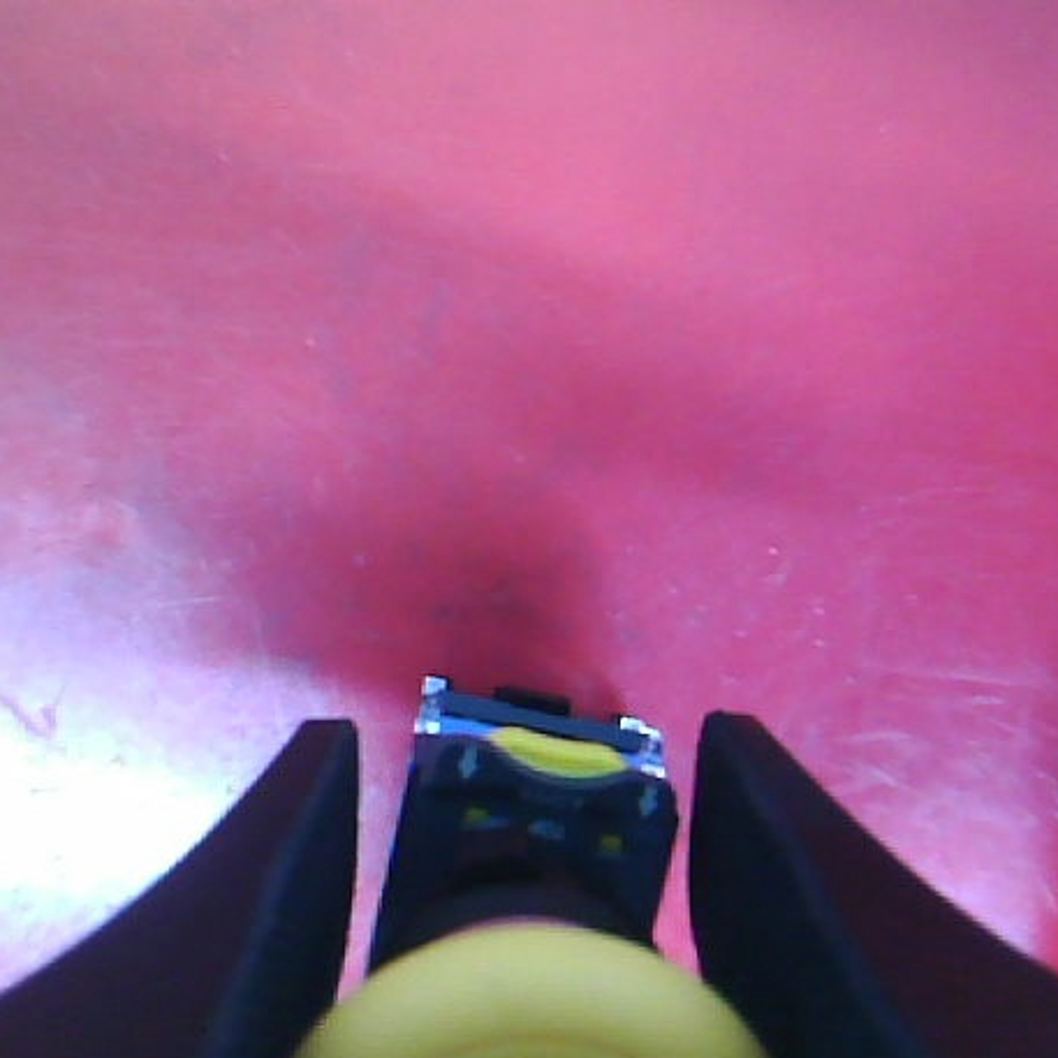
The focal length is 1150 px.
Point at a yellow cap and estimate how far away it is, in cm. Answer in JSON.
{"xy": [519, 1017], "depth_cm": 7.8}
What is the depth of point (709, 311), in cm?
15.5
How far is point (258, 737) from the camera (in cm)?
15.6
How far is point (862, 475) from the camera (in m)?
0.158
